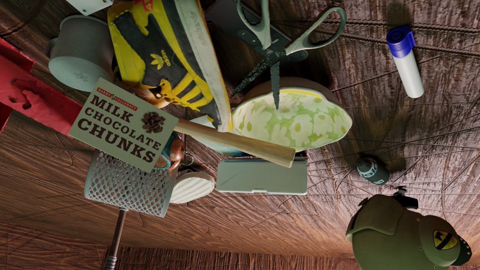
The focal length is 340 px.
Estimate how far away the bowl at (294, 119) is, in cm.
55.6
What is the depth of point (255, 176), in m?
0.730
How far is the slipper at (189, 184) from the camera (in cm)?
101.6
